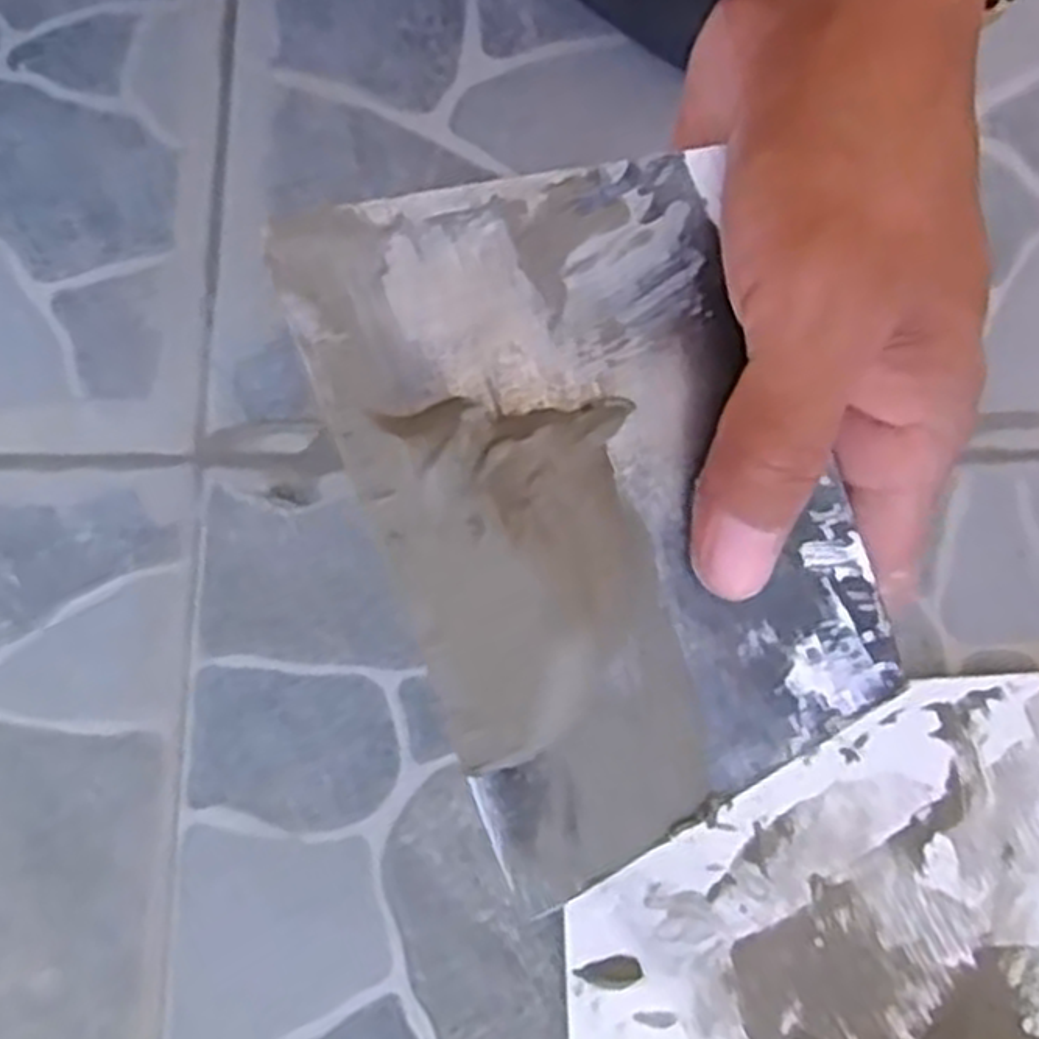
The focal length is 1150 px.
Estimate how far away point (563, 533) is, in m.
0.212
